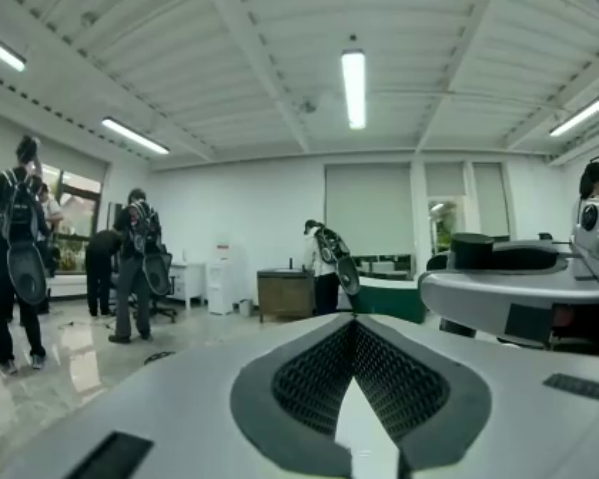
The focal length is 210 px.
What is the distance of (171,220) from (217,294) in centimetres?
204.8

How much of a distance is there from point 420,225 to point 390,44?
272.3cm

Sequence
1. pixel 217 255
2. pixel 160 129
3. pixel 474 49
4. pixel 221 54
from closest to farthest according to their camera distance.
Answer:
pixel 474 49, pixel 221 54, pixel 160 129, pixel 217 255

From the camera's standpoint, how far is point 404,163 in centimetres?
339.6

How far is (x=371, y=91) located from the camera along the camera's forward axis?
187.9cm

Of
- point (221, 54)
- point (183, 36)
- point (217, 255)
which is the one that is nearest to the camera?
point (183, 36)

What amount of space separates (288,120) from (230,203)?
2094mm

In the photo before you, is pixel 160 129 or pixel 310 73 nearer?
pixel 310 73

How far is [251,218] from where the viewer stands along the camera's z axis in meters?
3.978

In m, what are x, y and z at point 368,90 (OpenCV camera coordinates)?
(0.676, -1.584, 1.890)

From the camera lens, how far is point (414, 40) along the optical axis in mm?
1271

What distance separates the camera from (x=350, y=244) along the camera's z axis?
3.618m

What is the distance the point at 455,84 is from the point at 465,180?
213.5 centimetres

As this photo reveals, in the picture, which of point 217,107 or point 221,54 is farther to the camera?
point 217,107

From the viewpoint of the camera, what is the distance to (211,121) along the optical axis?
118.76 inches

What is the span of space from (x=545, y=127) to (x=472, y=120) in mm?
1488

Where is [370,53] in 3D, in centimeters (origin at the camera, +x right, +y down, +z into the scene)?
(58.9, -176.9, 153.8)

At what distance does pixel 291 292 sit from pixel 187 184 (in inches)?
125.55

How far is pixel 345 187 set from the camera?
3.664 metres

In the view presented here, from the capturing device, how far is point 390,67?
167.3 centimetres

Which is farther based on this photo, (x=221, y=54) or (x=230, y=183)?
(x=230, y=183)

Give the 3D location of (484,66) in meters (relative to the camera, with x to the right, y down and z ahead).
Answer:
(1.829, -1.790, 1.279)

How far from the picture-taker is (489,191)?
293.7 cm
